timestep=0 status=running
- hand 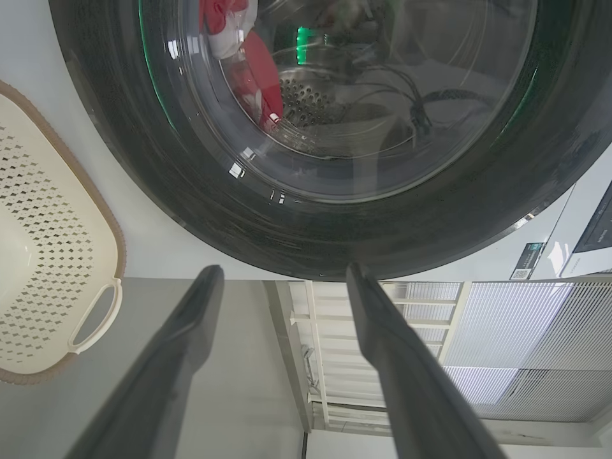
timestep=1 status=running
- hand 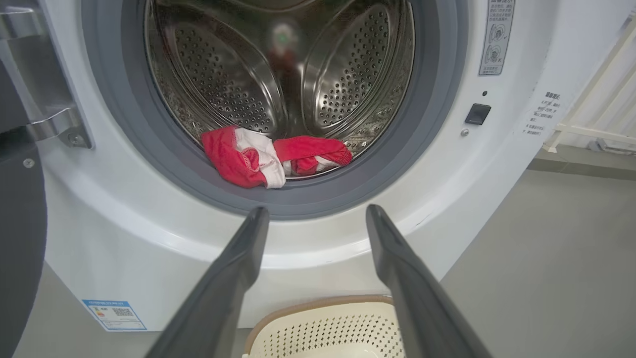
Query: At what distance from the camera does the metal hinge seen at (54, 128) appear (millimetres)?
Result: 192 mm
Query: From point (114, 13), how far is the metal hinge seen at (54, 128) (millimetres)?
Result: 105 mm
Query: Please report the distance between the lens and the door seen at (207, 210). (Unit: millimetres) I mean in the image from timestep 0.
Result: 370 mm
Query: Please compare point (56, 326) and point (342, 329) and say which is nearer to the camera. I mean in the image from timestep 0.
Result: point (56, 326)
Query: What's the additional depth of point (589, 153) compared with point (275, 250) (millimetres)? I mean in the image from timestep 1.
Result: 899 mm
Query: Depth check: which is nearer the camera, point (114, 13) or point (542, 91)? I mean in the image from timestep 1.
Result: point (114, 13)
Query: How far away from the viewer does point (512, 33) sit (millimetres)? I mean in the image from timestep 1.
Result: 219 mm
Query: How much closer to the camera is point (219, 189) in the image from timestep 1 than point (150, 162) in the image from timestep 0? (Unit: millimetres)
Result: 46 mm
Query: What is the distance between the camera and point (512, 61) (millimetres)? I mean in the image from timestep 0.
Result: 304 mm
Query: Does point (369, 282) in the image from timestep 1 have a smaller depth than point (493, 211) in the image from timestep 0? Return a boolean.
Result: false
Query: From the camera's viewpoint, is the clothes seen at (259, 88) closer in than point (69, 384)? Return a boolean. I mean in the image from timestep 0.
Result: true
